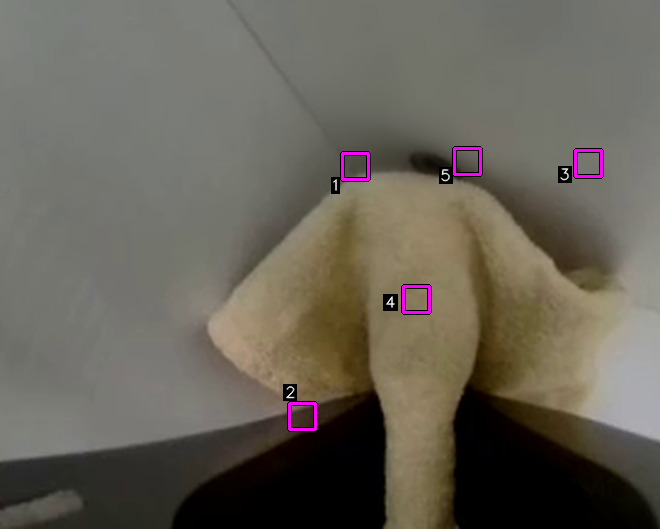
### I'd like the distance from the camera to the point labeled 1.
roughly 12.1 cm

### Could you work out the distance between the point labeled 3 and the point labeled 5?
roughly 3.5 cm

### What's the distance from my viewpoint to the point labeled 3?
roughly 6.5 cm

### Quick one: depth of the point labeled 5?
roughly 9.3 cm

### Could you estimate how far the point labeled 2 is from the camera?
roughly 9.3 cm

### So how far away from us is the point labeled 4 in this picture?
roughly 9.1 cm

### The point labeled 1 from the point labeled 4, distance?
roughly 5.3 cm

